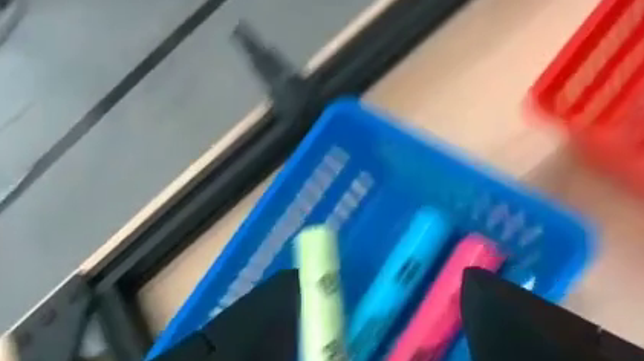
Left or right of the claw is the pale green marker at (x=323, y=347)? Left.
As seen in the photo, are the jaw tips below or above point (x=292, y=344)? Above.
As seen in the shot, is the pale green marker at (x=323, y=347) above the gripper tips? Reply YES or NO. NO.
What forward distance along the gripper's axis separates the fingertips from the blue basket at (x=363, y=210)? 12.1 centimetres.
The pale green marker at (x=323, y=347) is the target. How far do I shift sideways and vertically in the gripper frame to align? 1.7 centimetres left / 6.3 centimetres down.
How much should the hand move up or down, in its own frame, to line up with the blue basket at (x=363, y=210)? 2.5 centimetres down.
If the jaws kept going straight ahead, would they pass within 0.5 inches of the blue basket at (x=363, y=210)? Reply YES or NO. NO.
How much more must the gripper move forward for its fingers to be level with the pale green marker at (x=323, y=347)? 6.7 centimetres.
